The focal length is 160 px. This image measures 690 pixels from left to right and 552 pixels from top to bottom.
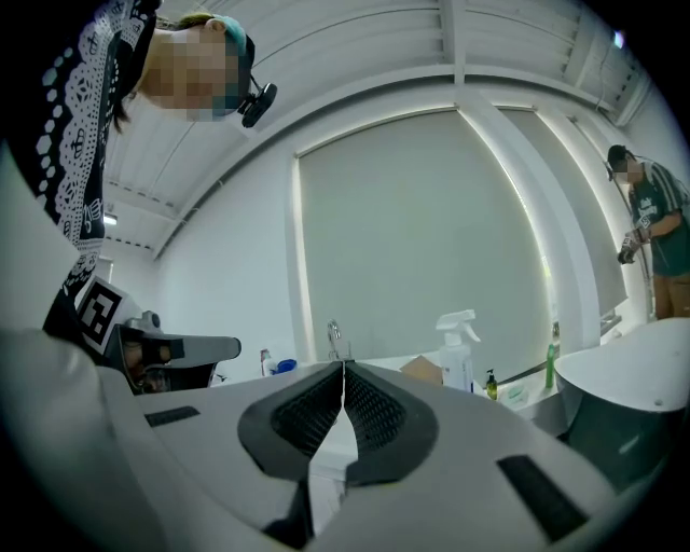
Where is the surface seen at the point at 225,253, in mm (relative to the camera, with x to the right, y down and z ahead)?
(-1048, -245, 1228)

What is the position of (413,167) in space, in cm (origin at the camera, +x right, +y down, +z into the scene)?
(48.2, -80.7, 95.8)

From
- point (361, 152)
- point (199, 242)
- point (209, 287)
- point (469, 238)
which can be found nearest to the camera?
point (469, 238)

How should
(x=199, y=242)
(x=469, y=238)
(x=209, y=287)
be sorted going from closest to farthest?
(x=469, y=238) < (x=209, y=287) < (x=199, y=242)

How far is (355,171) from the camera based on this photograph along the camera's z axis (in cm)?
110.6

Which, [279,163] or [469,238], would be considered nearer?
[469,238]

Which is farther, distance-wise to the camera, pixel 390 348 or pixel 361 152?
pixel 361 152

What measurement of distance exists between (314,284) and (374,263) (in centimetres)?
42.0

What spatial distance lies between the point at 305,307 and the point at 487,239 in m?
1.21

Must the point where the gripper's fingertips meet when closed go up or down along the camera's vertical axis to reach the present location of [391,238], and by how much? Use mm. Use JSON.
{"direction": "up", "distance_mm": 313}

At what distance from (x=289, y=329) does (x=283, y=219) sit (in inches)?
28.55

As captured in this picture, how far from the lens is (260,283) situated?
1010 mm

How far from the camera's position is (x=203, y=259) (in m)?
1.40

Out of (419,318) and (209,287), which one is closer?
(419,318)

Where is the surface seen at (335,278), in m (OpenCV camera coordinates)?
(-0.060, -0.019, 1.027)

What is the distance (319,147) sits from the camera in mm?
1288

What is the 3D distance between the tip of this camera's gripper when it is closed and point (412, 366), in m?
0.61

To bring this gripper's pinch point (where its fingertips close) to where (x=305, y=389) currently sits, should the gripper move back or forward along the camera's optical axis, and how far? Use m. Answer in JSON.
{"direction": "back", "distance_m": 0.035}

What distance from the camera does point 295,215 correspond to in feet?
3.82

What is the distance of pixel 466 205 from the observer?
817mm

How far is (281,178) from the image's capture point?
1130 millimetres

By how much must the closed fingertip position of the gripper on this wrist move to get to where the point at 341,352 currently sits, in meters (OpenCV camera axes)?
(-0.011, 0.272, 0.606)

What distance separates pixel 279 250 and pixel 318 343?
648 mm

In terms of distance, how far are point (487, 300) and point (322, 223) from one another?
1154mm

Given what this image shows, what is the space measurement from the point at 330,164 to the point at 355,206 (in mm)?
537

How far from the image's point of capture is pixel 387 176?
1013mm

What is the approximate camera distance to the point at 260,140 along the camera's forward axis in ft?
3.95
